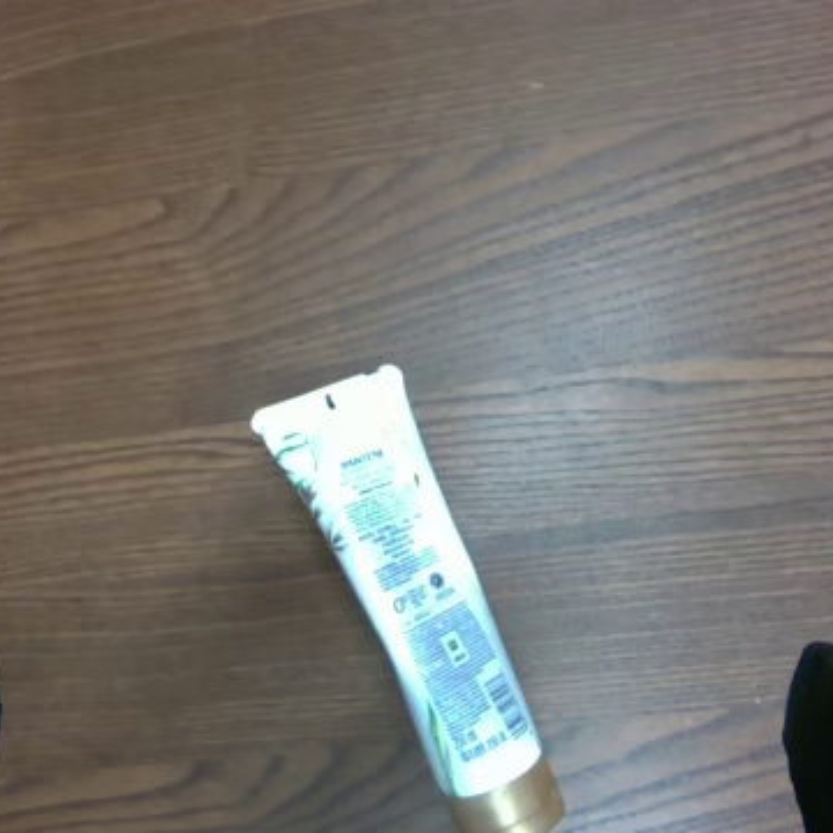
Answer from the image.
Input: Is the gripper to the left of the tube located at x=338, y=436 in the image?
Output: No
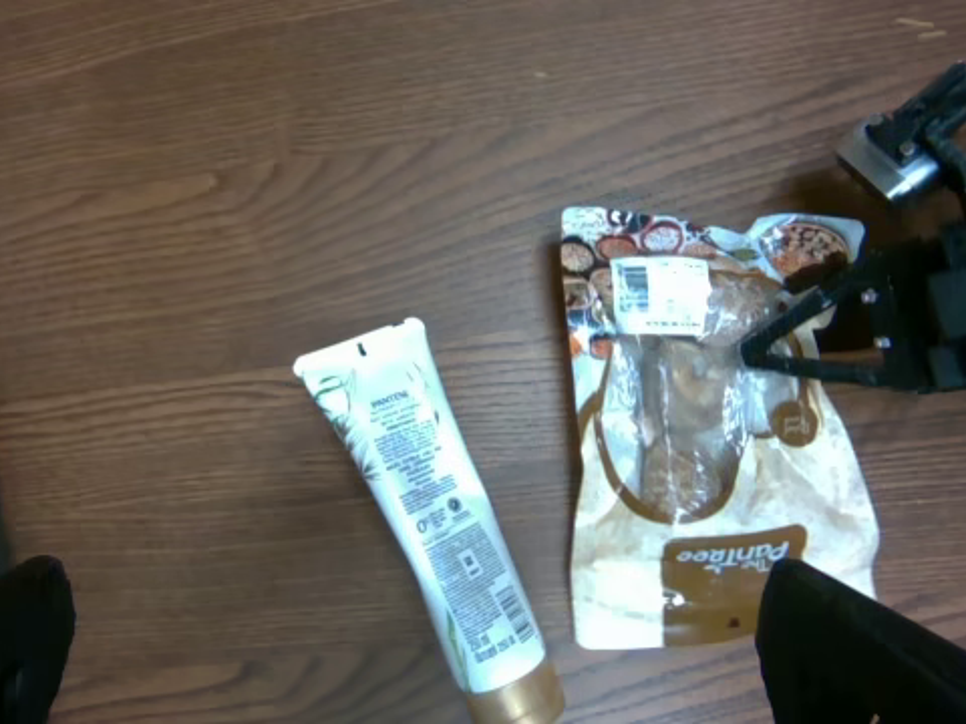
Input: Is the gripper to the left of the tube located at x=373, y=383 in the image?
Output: No
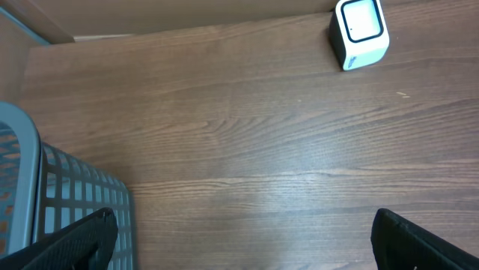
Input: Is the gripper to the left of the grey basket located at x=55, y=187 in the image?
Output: No
